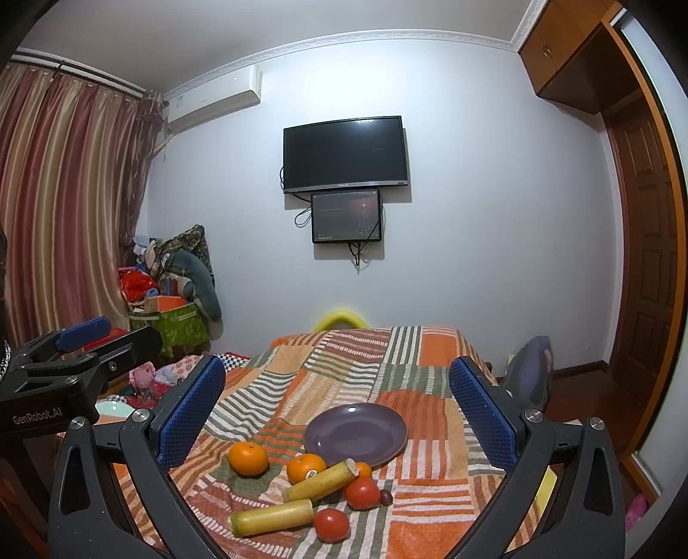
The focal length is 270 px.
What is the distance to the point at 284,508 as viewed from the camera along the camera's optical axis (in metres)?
0.24

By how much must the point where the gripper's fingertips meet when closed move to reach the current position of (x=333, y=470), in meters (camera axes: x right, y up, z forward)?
(-0.005, -0.217, 0.171)

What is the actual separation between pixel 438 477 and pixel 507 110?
1.94 m

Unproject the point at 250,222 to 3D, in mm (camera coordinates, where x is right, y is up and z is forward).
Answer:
(-562, 409, 1642)

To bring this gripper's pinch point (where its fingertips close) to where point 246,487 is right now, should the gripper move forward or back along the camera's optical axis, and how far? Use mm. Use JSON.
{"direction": "forward", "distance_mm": 178}

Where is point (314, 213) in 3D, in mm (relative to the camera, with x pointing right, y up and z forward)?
(-123, 406, 1469)

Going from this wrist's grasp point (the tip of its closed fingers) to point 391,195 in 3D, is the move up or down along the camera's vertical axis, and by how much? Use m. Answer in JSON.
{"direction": "up", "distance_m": 0.548}

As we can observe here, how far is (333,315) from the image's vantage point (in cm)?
159.6

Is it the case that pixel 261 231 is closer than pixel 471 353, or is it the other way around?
pixel 471 353

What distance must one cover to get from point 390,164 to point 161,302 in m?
1.56

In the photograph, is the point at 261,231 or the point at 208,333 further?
the point at 208,333

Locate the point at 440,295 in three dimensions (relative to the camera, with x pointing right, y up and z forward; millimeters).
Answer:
(609, -60, 1466)

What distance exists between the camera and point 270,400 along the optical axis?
0.59 meters

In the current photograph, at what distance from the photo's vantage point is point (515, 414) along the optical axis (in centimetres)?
6.9

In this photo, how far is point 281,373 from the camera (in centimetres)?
69.8

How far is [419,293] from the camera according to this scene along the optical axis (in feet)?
4.89

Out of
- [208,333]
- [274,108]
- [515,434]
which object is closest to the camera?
[515,434]

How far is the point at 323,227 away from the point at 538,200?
1.36 meters

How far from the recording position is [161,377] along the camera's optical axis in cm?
93.3

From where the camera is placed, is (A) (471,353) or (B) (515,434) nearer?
(B) (515,434)

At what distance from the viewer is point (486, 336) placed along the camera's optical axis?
143.7cm

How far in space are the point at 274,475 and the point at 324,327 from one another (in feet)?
4.15

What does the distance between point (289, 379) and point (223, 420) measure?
0.22 m

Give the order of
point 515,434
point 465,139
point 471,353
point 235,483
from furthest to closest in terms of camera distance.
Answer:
point 465,139, point 471,353, point 235,483, point 515,434

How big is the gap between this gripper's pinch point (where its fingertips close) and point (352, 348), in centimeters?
67.8

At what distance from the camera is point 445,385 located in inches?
23.16

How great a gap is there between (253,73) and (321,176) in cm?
100.9
